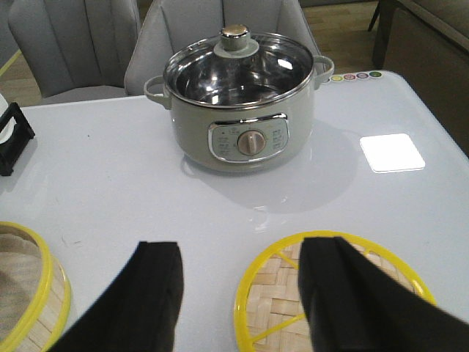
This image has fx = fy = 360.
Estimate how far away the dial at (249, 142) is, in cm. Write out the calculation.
Actual size ≈ 4.1 cm
Endpoints: (237, 142), (265, 142)
Size in the image = 265 - 237 = 28 px
Depth = focal length × actual size / size in the image = 360 × 4.1 / 28 = 52.7 cm
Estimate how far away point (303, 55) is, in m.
0.582
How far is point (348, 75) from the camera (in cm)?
80.2
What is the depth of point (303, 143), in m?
0.589
